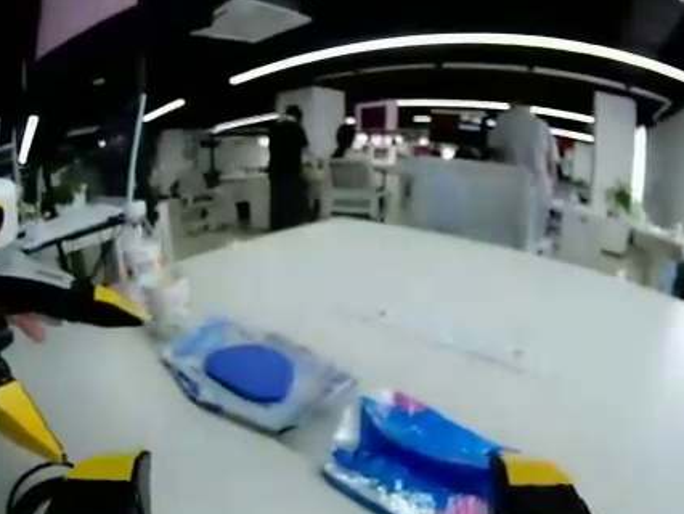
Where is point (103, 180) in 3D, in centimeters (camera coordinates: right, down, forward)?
(-63.7, -23.6, 75.0)

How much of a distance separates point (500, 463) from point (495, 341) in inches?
14.07

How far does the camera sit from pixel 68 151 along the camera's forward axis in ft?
12.273

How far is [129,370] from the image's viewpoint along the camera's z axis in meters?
0.325

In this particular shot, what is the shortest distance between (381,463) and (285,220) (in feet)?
11.696

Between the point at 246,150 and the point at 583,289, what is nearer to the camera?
the point at 583,289

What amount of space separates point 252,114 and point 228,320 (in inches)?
239.11

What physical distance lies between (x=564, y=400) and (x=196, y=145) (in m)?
6.110

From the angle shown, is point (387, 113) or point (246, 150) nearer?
point (387, 113)

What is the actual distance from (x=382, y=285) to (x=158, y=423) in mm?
428

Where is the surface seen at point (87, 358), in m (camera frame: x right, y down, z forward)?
(-0.332, 0.122, 0.339)

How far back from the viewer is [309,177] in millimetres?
3692

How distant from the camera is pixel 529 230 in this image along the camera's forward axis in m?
1.075

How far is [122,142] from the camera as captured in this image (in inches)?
24.68

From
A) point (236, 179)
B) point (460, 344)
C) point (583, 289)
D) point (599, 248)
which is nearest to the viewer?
point (460, 344)

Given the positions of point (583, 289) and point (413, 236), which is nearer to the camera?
point (583, 289)

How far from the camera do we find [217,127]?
5539mm

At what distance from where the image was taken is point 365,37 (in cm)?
369.0

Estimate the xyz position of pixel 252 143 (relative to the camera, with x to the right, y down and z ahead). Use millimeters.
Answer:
(-1448, -1946, 5396)

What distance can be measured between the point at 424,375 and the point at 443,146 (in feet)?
11.029

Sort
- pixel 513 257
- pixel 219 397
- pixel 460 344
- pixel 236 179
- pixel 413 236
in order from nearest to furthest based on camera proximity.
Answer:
pixel 219 397, pixel 460 344, pixel 513 257, pixel 413 236, pixel 236 179

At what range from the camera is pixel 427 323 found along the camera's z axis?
17.80 inches

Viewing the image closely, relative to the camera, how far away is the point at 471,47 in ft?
12.850
